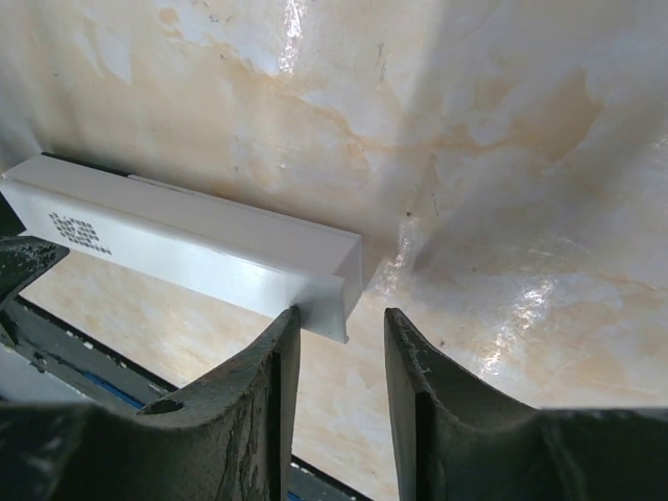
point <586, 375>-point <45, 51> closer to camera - Point <586, 375>
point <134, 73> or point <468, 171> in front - Point <468, 171>
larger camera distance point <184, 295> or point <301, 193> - Point <184, 295>
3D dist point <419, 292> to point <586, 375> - 5.9 centimetres
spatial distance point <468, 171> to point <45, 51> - 15.3 centimetres
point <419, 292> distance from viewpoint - 15.2 centimetres
